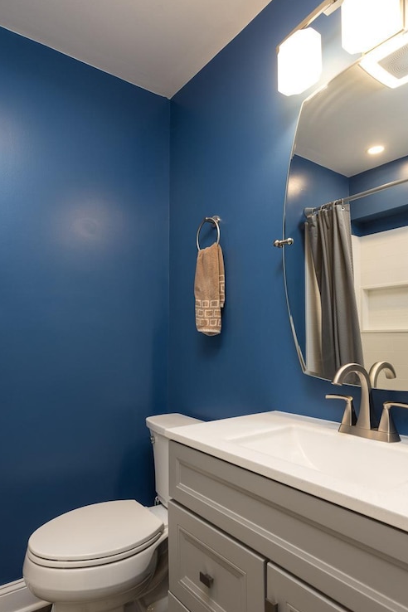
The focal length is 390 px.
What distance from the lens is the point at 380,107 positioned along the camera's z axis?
118 centimetres

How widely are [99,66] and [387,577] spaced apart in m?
2.21

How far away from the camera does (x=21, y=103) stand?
5.60 ft

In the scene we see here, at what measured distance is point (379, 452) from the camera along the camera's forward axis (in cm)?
97

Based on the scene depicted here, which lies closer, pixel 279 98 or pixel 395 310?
pixel 395 310

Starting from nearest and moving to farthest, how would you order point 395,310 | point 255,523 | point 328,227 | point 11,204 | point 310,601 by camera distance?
point 310,601 < point 255,523 < point 395,310 < point 328,227 < point 11,204

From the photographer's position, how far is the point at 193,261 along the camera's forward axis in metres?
1.92

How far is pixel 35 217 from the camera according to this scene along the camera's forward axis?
1699mm

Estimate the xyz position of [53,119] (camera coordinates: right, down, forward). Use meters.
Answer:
(-0.68, -0.83, 1.79)

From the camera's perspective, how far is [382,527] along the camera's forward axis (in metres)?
0.58

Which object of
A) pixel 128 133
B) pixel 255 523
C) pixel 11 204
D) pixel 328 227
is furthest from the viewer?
pixel 128 133

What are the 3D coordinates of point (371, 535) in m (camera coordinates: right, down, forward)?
(0.26, 0.36, 0.59)

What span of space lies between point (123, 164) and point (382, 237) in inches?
52.7

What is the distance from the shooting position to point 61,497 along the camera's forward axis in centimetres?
165

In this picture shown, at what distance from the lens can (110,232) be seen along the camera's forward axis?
6.25ft

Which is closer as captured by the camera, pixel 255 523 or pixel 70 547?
pixel 255 523

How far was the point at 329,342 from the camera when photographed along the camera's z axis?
1.24 m

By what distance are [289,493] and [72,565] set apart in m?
0.82

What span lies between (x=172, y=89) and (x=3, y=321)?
4.79ft

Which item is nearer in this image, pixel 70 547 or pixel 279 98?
pixel 70 547

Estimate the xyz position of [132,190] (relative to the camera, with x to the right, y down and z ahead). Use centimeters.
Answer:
(-37, -58, 200)

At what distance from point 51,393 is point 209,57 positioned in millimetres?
1699

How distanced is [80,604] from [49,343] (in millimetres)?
995
